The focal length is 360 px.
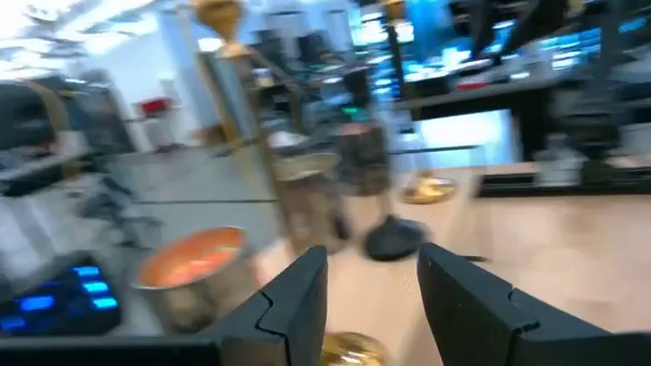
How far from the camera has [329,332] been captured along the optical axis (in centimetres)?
26.6

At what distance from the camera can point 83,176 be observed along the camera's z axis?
2.40 m

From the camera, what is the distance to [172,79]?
5.03m

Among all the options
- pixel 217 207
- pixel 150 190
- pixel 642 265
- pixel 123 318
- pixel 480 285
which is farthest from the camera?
pixel 150 190

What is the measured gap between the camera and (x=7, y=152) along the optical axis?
2041 millimetres

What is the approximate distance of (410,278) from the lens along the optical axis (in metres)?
0.30

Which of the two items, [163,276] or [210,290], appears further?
[163,276]

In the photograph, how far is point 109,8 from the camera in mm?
4598

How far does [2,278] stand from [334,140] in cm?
227.8

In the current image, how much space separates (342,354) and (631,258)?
44.4 cm

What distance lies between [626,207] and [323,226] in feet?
1.70

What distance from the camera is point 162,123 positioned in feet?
17.08

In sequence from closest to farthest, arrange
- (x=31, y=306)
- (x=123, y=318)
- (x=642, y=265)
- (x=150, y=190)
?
1. (x=642, y=265)
2. (x=31, y=306)
3. (x=123, y=318)
4. (x=150, y=190)

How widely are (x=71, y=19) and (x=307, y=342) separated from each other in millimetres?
5562

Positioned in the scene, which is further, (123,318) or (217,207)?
(217,207)

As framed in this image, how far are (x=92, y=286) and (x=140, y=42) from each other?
153.51 inches

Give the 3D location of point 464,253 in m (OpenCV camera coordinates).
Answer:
(0.220, 0.111, 0.556)

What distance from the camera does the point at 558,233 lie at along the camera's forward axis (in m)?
0.54

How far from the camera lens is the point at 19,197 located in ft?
6.91

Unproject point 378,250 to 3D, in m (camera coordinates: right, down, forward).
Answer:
(0.050, 0.064, 0.337)

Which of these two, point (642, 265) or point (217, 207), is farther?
point (217, 207)

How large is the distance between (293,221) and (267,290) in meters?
0.29

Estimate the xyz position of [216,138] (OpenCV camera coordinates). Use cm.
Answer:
(-166.2, -68.1, 554.2)
